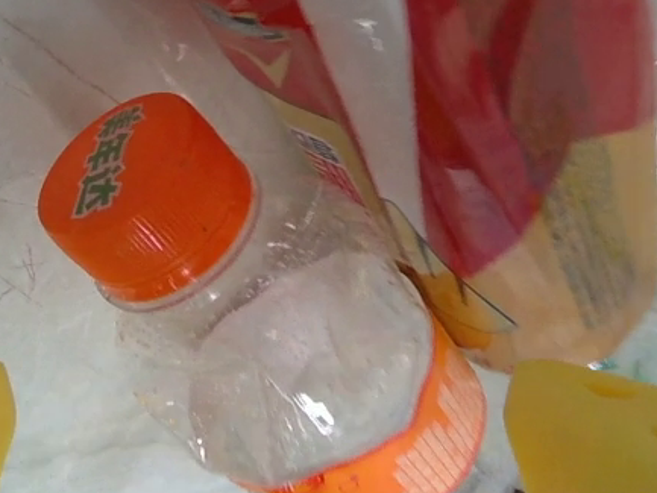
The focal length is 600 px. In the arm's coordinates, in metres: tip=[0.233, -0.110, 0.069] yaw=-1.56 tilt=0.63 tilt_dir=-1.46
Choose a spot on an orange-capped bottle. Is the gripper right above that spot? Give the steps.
Orange-capped bottle: at (232, 301)
Where the gripper would land: (220, 353)
Error right in the image ≈ 0.002 m
Error up in the image ≈ 0.010 m
Image right, in the arm's axes = (cos(yaw), sin(yaw)) = (cos(-1.56), sin(-1.56)) = (0.011, -1.000)
Image up, in the arm's axes = (-sin(yaw), cos(yaw)) = (1.000, 0.011)
Move = error right · image right + error up · image up = 0.002 · (0.011, -1.000) + 0.010 · (1.000, 0.011) = (0.010, -0.002) m
Target = tip + move = (0.233, -0.110) + (0.010, -0.002) = (0.243, -0.112) m
Length of the move = √(0.010² + (-0.002)²) = 0.010 m
Lined up (within 0.02 m)? 0.010 < 0.02, so yes
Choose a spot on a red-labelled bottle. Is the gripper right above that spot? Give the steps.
Red-labelled bottle: at (475, 58)
Where the gripper would land: (220, 353)
Error right in the image ≈ 0.024 m
Error up in the image ≈ 0.052 m
Image right, in the arm's axes = (cos(yaw), sin(yaw)) = (cos(-1.56), sin(-1.56)) = (0.011, -1.000)
Image up, in the arm's axes = (-sin(yaw), cos(yaw)) = (1.000, 0.011)
Move = error right · image right + error up · image up = 0.024 · (0.011, -1.000) + 0.052 · (1.000, 0.011) = (0.052, -0.023) m
Target = tip + move = (0.233, -0.110) + (0.052, -0.023) = (0.285, -0.133) m
Length of the move = √(0.052² + (-0.023)²) = 0.057 m
Lined up (within 0.02 m)? 0.057 ≥ 0.02, so no
